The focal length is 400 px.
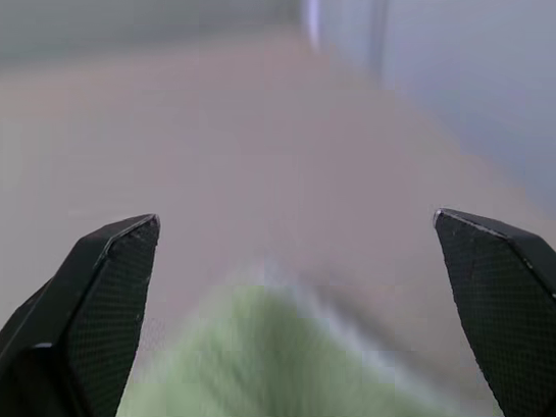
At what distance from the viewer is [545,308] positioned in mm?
66

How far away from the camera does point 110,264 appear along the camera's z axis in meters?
0.070

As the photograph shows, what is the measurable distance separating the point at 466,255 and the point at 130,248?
0.072 metres

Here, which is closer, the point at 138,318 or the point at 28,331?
the point at 28,331

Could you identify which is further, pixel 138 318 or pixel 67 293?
pixel 138 318

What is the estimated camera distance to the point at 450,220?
0.323 ft

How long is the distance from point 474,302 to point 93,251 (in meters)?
0.077

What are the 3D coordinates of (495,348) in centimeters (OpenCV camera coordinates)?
(4.2, 2.7, 7.9)

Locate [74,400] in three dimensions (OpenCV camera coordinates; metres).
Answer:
(-0.031, 0.030, 0.061)

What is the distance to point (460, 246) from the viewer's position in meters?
0.093

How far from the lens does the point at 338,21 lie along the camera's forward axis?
0.888 metres

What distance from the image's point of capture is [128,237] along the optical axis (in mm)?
80

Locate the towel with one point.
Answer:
(296,377)

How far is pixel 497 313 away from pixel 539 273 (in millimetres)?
14

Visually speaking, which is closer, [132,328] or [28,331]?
[28,331]

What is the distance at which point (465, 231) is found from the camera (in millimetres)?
91

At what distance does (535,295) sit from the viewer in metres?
0.068
